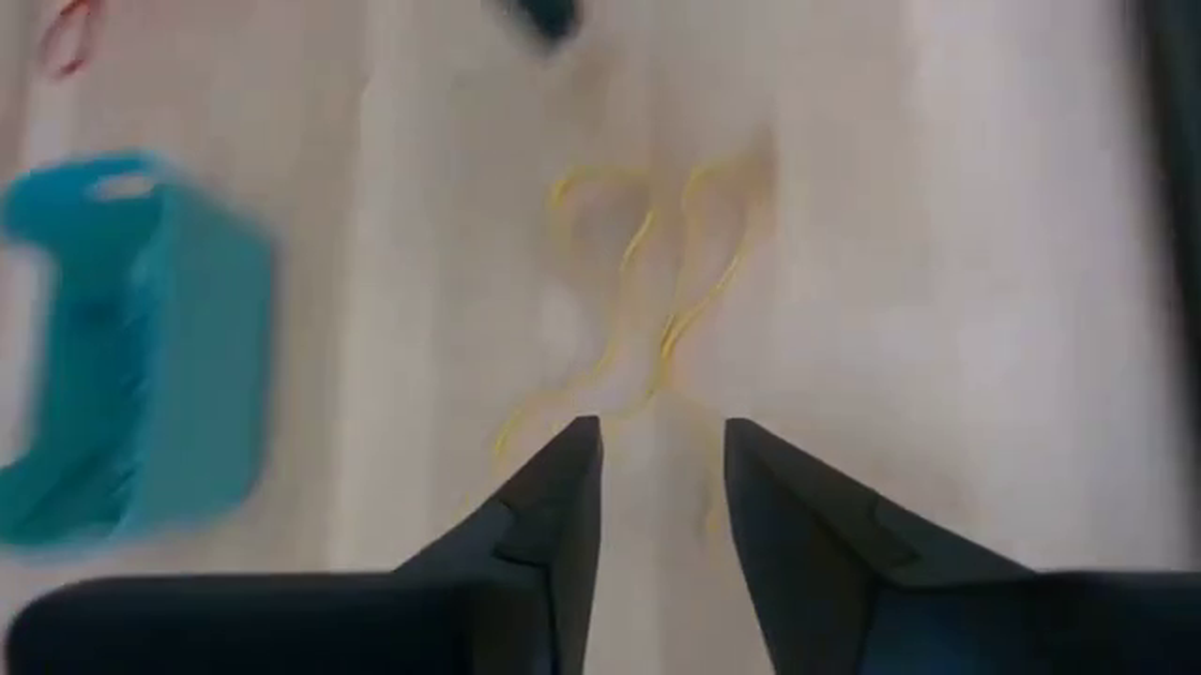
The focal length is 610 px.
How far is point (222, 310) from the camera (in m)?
0.255
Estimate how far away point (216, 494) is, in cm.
25.2
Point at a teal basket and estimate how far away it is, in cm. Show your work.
Pixel: (156, 400)
Edge pixels: (135, 538), (137, 155)
Span in the image = √((137 - 135)² + (538 - 155)²) = 383 px
True span ≈ 14.9 cm
Depth = focal length · true span / span in the image = 610 · 14.9 / 383 = 23.7 cm
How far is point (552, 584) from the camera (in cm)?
6.7
